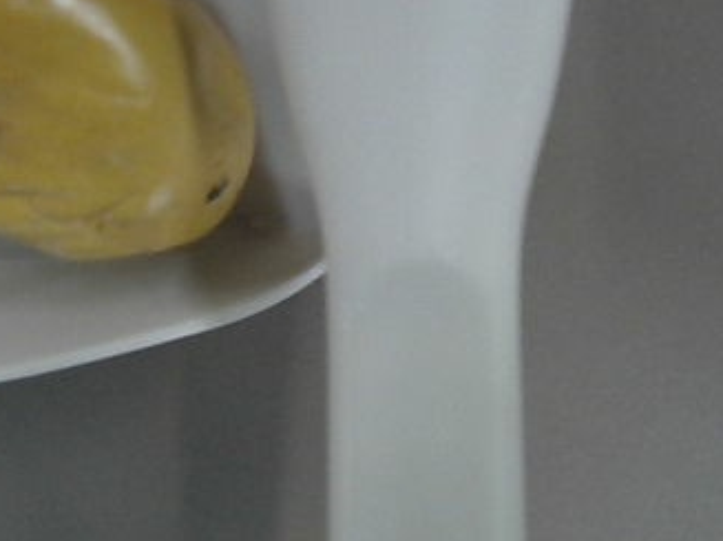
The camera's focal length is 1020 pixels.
<question>Who is nearer to the camera, the point at (699, 327) or the point at (507, 244)?</question>
<answer>The point at (507, 244)</answer>
<question>The point at (180, 23) and the point at (392, 387): which is further from the camera?</question>
<answer>The point at (180, 23)</answer>
<question>I'd like the distance from the camera to the point at (659, 126). Roughly is fine.</question>
<answer>216 millimetres</answer>
<question>Less than 230 millimetres from the camera: is that where the point at (456, 341) is? (yes/no)</question>
<answer>Yes</answer>
